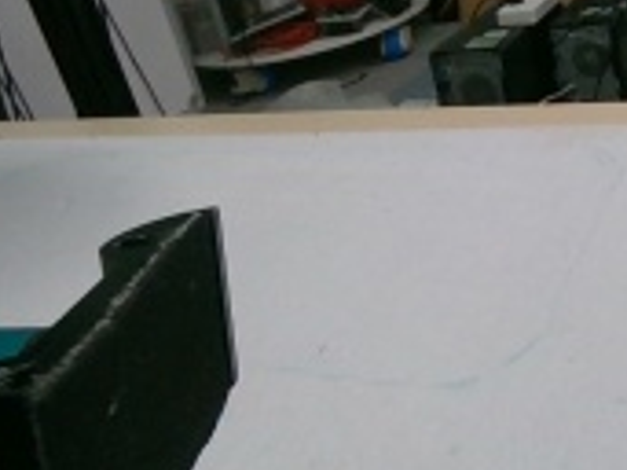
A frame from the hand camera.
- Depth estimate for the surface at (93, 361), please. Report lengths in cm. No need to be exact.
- 8 centimetres
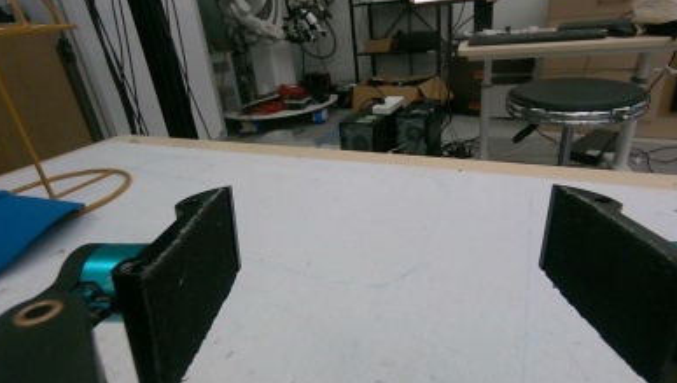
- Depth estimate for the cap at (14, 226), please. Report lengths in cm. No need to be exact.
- 33 centimetres
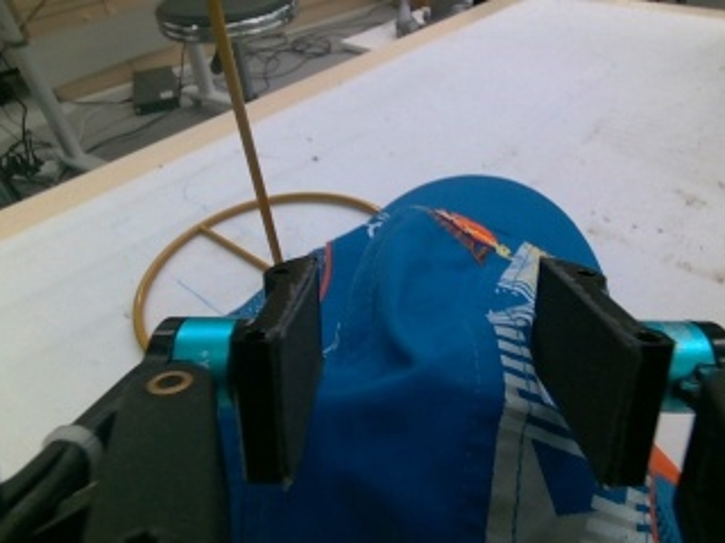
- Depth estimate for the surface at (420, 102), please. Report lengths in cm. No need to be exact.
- 45 centimetres
